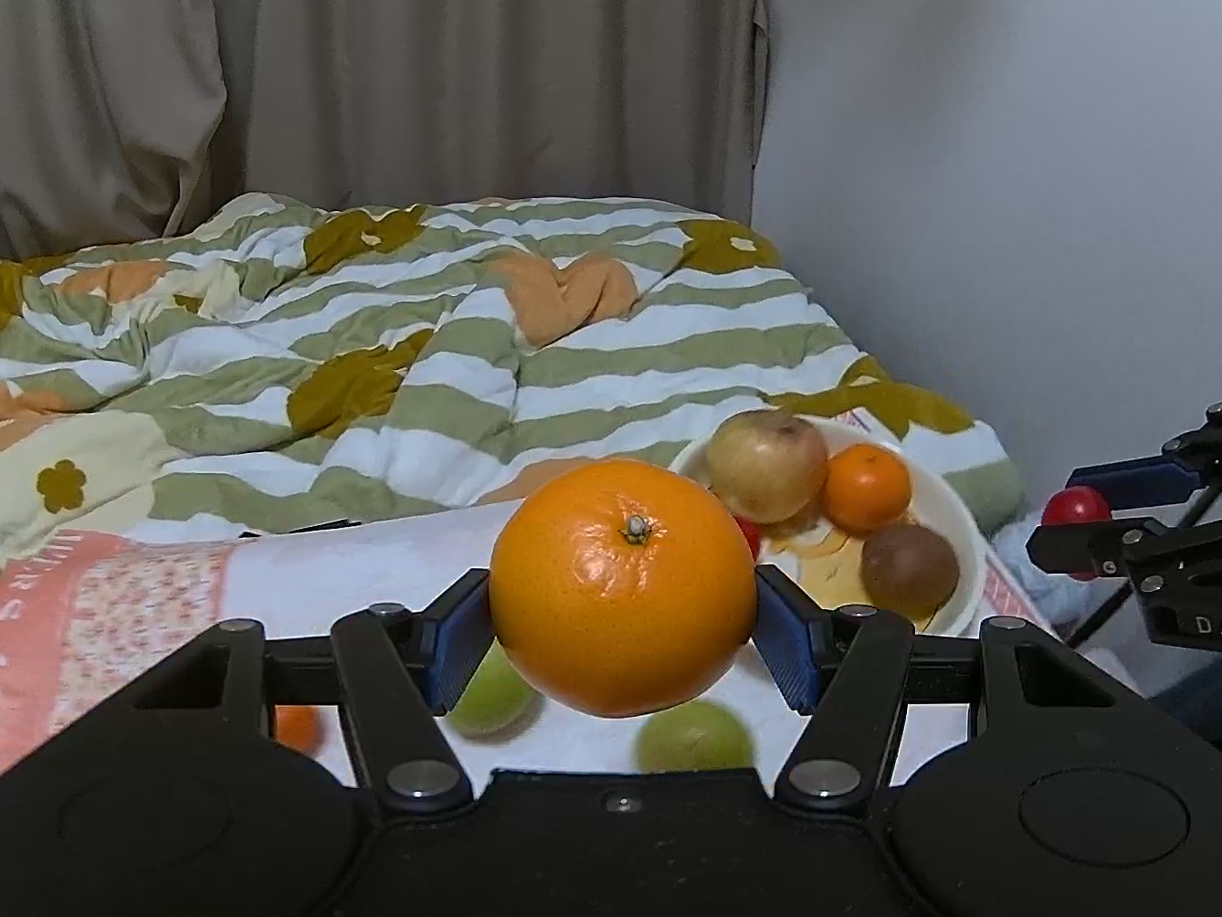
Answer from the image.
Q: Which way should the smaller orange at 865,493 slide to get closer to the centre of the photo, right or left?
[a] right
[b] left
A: b
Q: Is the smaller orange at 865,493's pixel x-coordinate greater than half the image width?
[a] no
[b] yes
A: b
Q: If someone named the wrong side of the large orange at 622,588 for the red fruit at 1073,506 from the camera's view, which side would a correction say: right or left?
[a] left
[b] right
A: b
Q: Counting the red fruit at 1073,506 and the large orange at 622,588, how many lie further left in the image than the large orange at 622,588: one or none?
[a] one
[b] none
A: b
